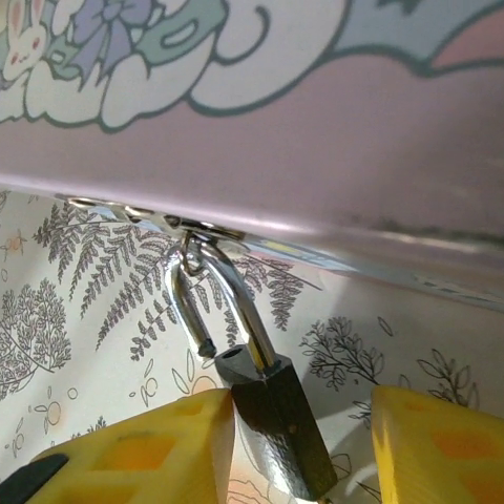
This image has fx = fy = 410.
Find the distance between the padlock at (x=275, y=417) and the camera.
a. 80 millimetres
b. 17 millimetres
c. 37 millimetres
a
